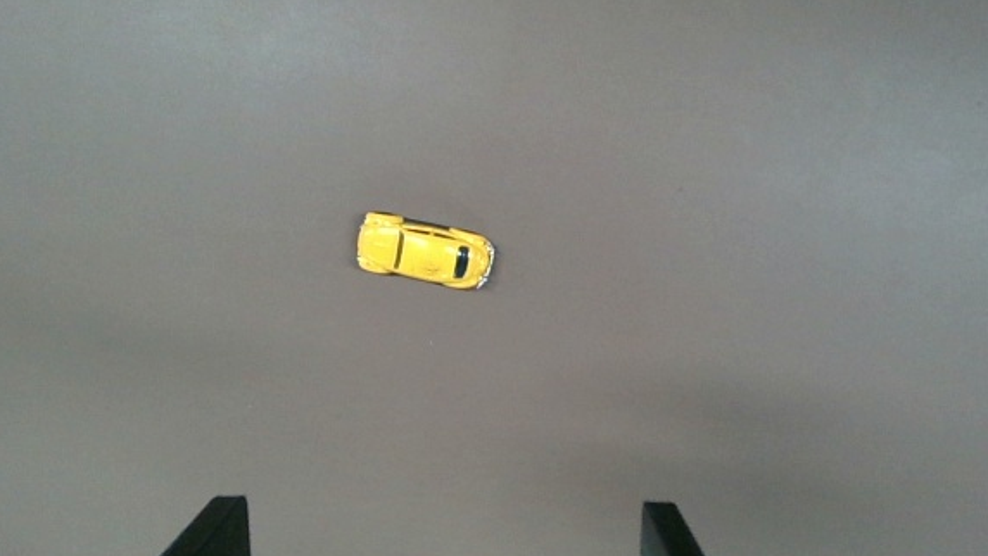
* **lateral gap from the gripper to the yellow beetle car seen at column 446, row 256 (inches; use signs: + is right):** -0.9
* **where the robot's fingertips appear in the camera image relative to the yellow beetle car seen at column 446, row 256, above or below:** below
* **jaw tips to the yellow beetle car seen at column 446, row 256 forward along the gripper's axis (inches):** 14.2
